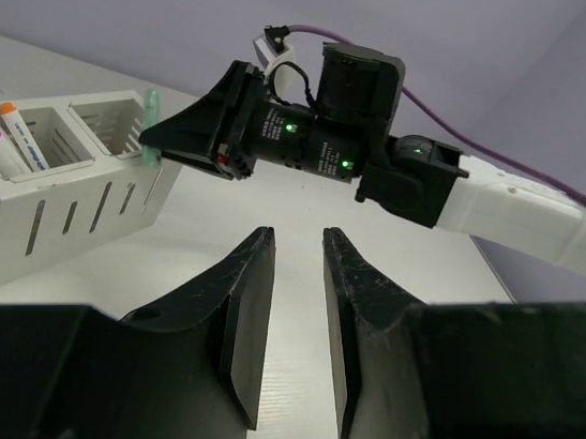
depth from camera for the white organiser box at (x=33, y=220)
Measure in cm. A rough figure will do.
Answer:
Around 35 cm
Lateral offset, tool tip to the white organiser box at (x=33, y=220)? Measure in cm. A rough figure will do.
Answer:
Left: 23 cm
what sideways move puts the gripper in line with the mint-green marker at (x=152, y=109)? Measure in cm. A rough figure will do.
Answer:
Left: 16 cm
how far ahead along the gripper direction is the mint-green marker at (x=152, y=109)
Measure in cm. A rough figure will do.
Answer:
Around 25 cm
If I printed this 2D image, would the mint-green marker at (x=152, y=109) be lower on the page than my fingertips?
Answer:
No
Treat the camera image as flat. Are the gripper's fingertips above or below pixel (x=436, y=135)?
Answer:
Below
